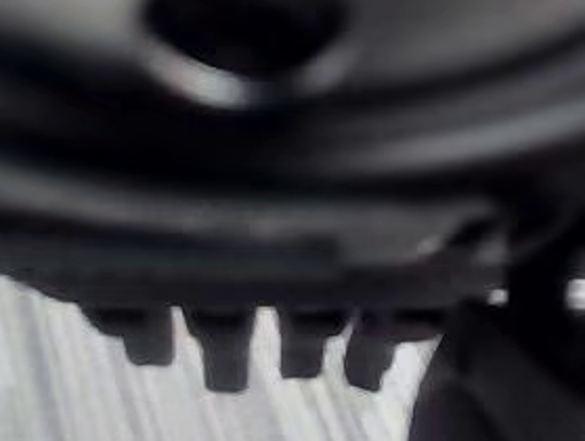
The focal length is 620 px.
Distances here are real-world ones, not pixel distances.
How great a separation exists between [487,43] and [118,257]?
1.22 inches

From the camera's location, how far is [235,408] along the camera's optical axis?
1.755ft

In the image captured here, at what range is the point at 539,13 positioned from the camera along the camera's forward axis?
0.149 ft

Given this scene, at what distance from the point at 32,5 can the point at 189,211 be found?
0.016m

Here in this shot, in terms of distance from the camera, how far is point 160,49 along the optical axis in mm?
46

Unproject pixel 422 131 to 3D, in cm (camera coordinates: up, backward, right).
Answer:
(0.6, -4.7, 0.9)

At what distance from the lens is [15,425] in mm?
489

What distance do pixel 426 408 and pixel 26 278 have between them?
0.038 m

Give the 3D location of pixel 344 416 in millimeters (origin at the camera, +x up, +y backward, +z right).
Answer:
(-180, -552, 49)

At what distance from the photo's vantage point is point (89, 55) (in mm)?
46

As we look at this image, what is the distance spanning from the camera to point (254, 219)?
0.049 metres

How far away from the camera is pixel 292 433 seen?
53.4 cm

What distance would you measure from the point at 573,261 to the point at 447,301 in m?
0.012

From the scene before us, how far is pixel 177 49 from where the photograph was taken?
47 mm

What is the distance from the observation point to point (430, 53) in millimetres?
46

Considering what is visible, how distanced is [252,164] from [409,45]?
0.043ft

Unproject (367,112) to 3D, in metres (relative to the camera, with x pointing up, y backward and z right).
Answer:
(0.007, -0.047, 0.005)
